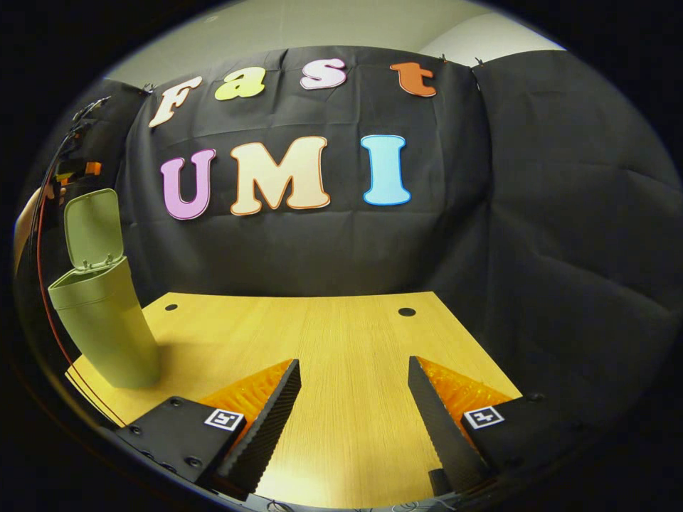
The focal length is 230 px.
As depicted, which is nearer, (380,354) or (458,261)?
(380,354)

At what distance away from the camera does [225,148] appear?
0.718m

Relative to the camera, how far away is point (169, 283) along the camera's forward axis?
815 mm

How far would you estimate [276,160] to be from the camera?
74.1 centimetres

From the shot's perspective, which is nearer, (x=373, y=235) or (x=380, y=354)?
(x=380, y=354)

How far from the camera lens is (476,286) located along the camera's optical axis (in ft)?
2.658

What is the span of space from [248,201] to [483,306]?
101.8cm

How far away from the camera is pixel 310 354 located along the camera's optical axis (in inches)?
18.61

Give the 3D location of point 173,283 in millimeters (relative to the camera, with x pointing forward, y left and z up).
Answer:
(812, 722, -111)

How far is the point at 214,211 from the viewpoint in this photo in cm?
75.8

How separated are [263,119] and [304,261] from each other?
0.641m

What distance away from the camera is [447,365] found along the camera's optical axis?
410mm

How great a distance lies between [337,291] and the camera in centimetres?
82.2

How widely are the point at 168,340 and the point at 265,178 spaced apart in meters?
0.655

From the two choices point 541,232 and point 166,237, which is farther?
point 166,237

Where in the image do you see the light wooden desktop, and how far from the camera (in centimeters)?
(341,341), 52.5 centimeters

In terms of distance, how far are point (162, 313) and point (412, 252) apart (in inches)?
35.98

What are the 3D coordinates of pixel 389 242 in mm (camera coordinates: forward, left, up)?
(781, -162, 53)
